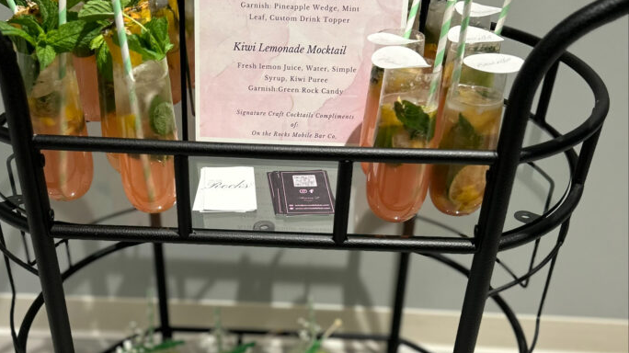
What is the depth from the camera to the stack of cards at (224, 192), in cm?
90.3
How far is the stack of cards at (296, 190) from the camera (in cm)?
89.9
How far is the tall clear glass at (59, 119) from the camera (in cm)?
85.9
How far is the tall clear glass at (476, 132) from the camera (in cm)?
83.6
